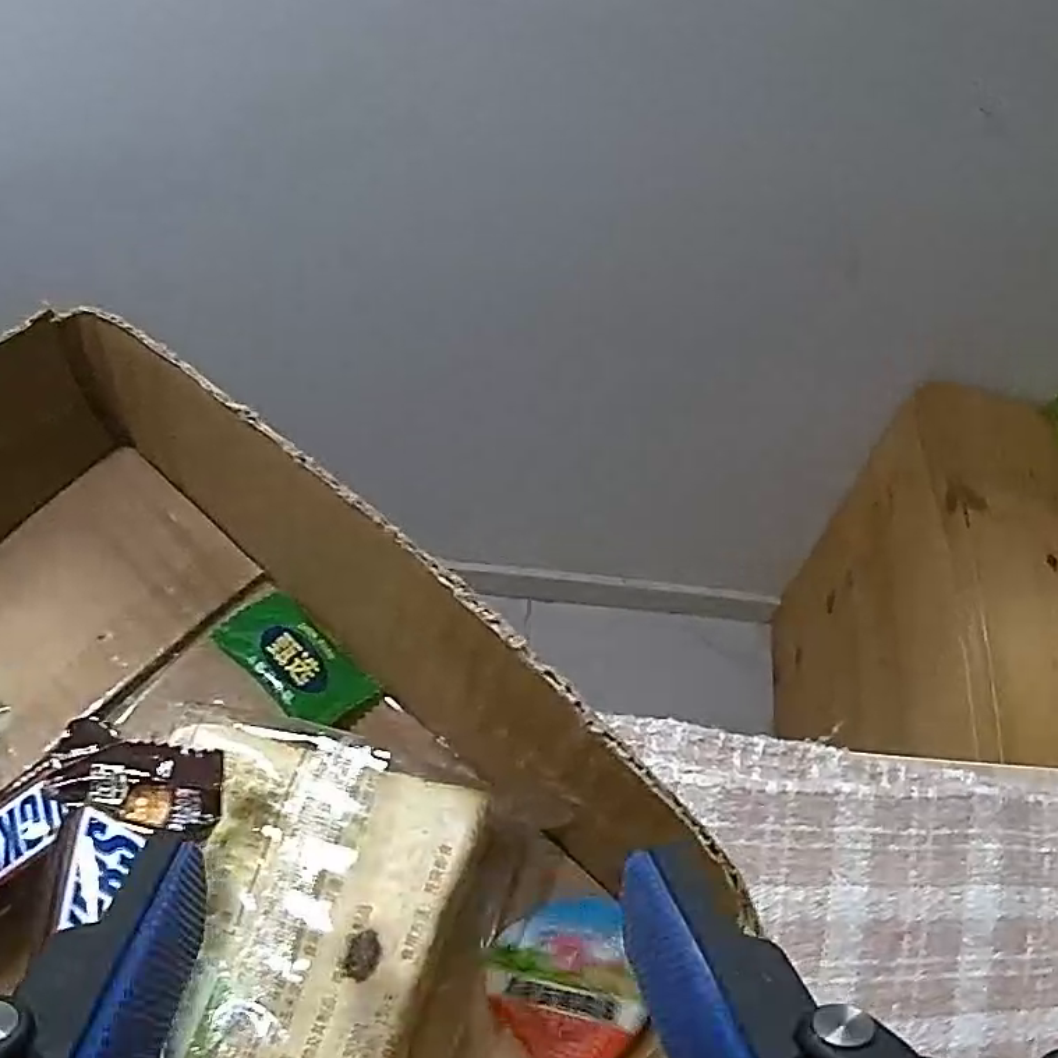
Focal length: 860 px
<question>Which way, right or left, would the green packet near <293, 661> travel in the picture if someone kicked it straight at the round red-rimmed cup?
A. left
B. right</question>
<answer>B</answer>
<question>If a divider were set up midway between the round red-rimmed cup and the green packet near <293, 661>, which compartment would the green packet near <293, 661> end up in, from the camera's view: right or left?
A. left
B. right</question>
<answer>A</answer>
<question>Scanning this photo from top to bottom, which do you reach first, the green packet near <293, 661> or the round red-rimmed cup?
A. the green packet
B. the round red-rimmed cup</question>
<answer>A</answer>
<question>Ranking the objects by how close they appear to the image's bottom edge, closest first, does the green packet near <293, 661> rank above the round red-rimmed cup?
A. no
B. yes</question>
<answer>A</answer>
